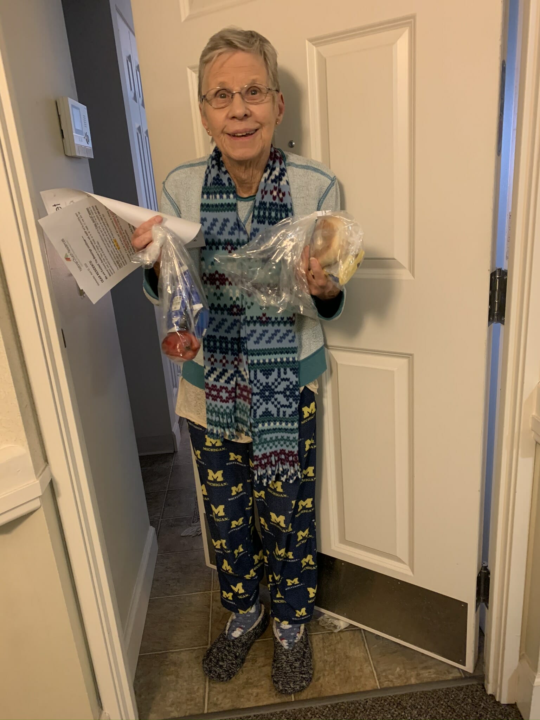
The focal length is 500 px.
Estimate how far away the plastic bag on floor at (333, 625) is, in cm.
150.5
